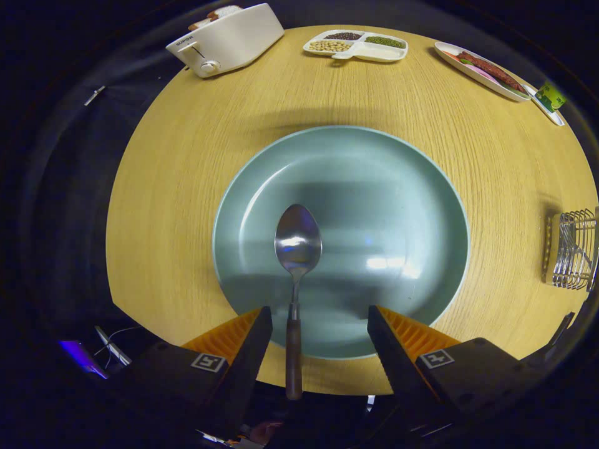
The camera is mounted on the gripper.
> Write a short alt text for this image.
A spoon lying on a pale green plate on a wooden table, seen from a gripper camera.
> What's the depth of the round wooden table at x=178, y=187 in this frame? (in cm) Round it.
22 cm
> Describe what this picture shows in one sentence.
A gripper's two jaws reach over a light wooden table where a spoon rests on a large pale green plate, with a white toaster-like appliance, a divided food tray, a long dish and a wire rack around it.
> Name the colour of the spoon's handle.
Dark brown
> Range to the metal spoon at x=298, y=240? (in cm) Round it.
17 cm
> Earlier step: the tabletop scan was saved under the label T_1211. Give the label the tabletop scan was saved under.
T_1211
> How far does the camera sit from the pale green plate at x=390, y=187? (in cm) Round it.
16 cm
